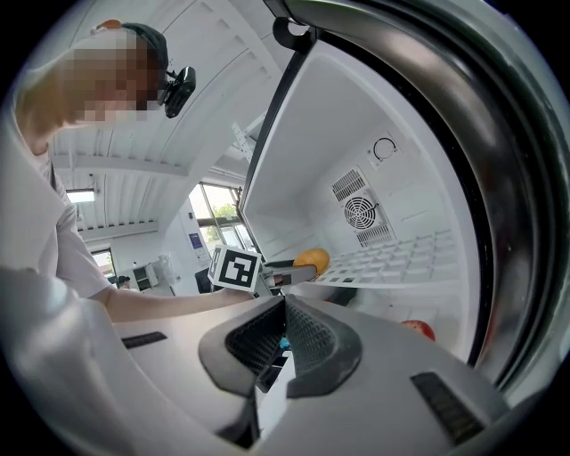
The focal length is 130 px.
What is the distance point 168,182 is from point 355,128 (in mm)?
2767

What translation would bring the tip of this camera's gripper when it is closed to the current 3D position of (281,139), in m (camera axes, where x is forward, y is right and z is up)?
(0.055, 0.002, 0.173)

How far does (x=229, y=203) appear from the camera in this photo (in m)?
5.48

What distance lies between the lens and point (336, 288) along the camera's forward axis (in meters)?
0.41

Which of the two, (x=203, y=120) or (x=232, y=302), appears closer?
(x=232, y=302)

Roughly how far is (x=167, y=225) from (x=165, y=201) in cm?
72.2

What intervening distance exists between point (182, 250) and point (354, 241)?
3.79m

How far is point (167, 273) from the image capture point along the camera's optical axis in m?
2.13

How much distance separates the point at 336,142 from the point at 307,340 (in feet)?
0.92

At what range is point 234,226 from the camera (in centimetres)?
522.7

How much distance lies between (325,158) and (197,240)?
4.08 meters

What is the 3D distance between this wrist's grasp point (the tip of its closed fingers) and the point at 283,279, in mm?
131

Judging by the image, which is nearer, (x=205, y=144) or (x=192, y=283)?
(x=205, y=144)

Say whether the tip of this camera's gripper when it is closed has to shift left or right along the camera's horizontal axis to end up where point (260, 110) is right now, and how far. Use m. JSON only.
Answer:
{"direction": "left", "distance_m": 0.307}

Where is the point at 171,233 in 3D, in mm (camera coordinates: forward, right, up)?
(2792, -2871, -131)

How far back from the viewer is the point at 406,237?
0.744 ft

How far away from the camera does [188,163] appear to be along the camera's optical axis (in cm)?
174.5

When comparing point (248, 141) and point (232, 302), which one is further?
point (248, 141)

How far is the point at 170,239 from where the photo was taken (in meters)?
2.72

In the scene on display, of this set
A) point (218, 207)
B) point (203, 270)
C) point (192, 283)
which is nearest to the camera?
point (203, 270)

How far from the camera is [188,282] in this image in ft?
8.51

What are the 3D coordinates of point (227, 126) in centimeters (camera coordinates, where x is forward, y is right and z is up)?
(144.7, -76.6, 134.2)

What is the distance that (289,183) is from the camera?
1.026 feet

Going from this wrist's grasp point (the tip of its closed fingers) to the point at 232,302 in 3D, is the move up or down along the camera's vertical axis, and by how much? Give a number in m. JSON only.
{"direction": "down", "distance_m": 0.075}

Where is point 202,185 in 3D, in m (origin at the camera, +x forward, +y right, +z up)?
(4.481, -3.126, 1.617)

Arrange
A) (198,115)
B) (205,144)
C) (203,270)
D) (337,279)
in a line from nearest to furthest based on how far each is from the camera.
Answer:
(337,279)
(203,270)
(198,115)
(205,144)

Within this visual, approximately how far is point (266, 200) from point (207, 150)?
1964 millimetres
